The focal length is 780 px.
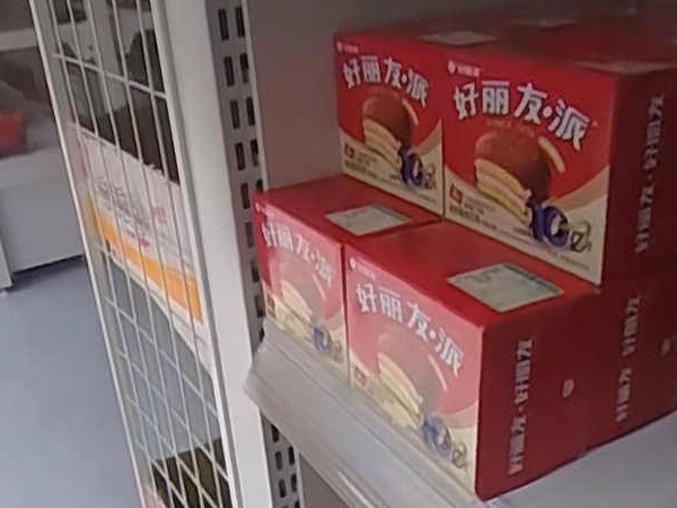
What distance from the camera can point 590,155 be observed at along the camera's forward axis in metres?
0.319

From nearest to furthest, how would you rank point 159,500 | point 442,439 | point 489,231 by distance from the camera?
point 442,439
point 489,231
point 159,500

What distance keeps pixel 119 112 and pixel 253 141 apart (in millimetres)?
388

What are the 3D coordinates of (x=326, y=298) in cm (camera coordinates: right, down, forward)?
(-0.6, 2.4, 42.6)

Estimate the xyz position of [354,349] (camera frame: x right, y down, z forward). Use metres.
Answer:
(0.009, 0.050, 0.409)

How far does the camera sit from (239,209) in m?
0.489

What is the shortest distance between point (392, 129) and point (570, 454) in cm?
20.8

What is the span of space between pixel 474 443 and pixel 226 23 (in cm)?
28.1

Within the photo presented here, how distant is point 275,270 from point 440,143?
0.129 meters

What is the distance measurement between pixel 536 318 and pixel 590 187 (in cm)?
5.7

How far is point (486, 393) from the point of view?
12.45 inches

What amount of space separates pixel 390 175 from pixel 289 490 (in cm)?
25.7

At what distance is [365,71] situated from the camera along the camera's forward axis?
0.451 meters

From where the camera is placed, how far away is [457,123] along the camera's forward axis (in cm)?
39.0

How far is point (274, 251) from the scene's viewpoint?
469 millimetres

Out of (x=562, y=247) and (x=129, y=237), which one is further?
(x=129, y=237)

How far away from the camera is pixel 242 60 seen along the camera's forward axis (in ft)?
1.539

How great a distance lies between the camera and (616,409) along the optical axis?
1.202ft

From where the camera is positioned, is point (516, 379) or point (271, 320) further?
point (271, 320)

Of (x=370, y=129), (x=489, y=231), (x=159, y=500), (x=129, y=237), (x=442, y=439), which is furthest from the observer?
(x=159, y=500)

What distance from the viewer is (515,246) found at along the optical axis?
0.372 metres

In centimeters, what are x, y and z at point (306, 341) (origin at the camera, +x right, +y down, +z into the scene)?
(-1.9, 5.1, 45.8)

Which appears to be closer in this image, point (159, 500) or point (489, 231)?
point (489, 231)
